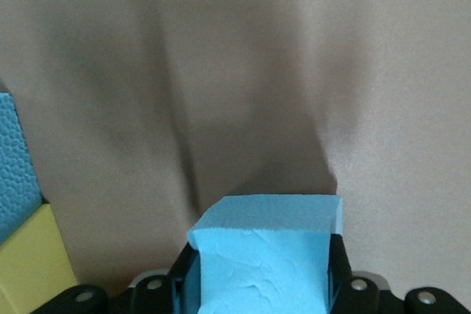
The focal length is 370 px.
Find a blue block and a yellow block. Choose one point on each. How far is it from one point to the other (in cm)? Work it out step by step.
Blue block: pixel (10, 187), depth ≈ 16.6 cm
Yellow block: pixel (27, 272), depth ≈ 17.1 cm
Gap in the image plane ≈ 4.1 cm
Depth gap = 17.1 - 16.6 = 0.5 cm
Total distance = √(gap in the image plane² + depth gap²) = √(4.1² + 0.5²) = 4.1 cm
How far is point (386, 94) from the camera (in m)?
0.169
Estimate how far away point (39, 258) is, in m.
0.179
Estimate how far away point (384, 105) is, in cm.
17.0
